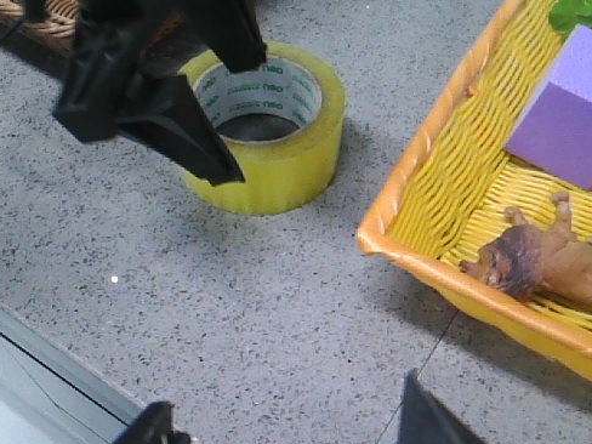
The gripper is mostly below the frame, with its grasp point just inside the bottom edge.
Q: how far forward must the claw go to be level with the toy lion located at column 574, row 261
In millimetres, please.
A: 201
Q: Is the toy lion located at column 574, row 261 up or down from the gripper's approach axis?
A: down
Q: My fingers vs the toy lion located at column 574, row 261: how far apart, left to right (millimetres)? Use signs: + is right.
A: 150
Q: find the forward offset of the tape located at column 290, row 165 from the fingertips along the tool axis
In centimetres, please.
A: 25.2
